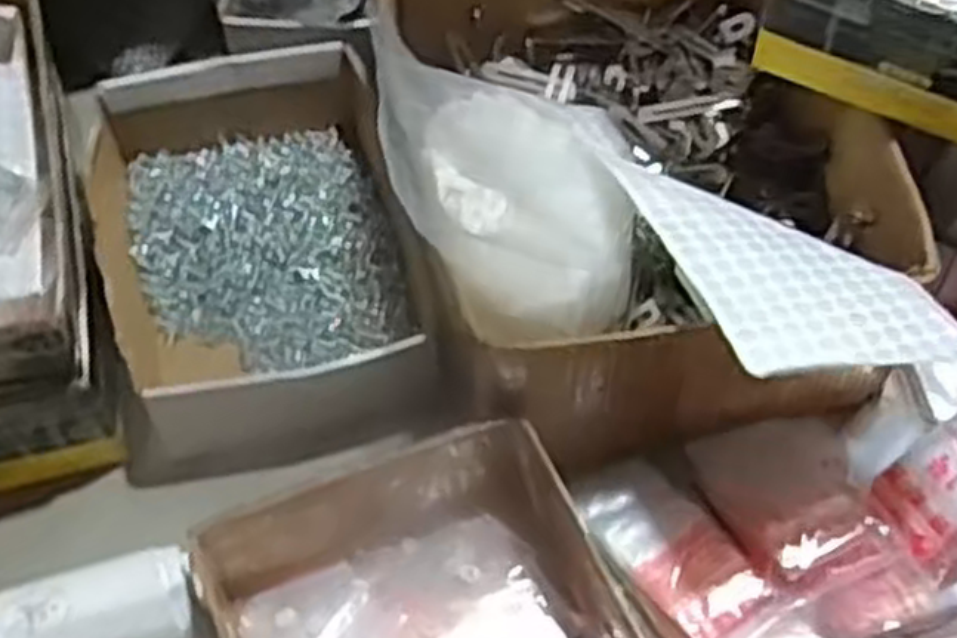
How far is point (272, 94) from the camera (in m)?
0.64
